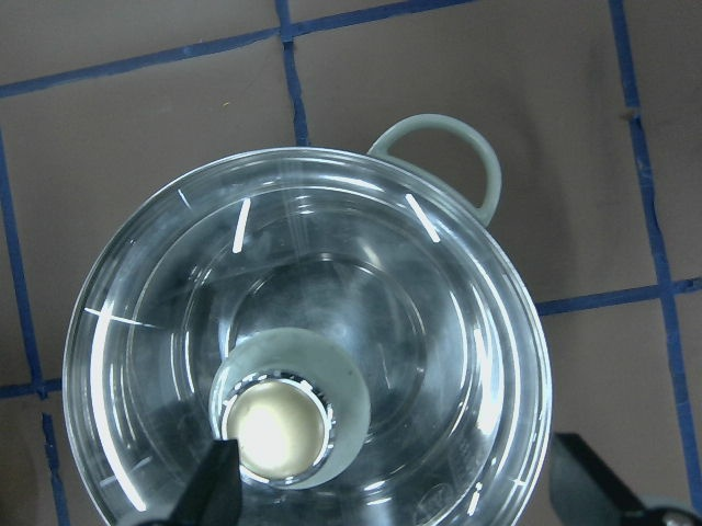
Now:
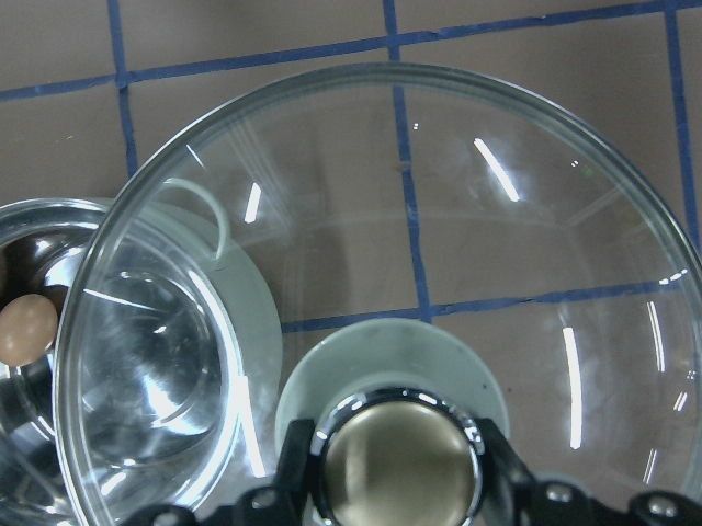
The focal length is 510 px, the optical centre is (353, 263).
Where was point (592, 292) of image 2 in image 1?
out of view
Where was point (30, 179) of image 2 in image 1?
[180, 155]
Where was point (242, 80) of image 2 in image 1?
[430, 24]
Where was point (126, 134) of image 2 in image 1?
[293, 96]
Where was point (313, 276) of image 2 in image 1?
[525, 252]
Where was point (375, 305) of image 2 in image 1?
[604, 283]
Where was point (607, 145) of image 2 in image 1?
out of view
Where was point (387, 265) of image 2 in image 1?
[617, 234]
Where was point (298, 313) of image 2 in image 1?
hidden
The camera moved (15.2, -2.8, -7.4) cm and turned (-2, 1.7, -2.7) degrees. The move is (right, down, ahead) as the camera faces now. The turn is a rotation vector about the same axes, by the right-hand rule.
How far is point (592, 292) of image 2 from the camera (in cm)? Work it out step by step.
Match in image 1: out of view, so can't triangulate
Estimated depth ≈ 44.3 cm
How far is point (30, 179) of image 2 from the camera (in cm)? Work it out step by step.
Match in image 1: (180, 155)
Lens distortion: small
With the camera's turn undone = (180, 155) rotated by (2, -1.7, 2.7) degrees = (167, 126)
Shift in x = 167 − 30 = 137 px
Pixels from centre = 167 − 353 = -186 px
Depth = (focal length × move right − pixels from centre × move ahead) ÷ shift = (510 × 15.2 − (-186) × (-7.4)) ÷ 137 = (7752 − 1376.4) ÷ 137 = 6375.6 ÷ 137 = 46.5 cm
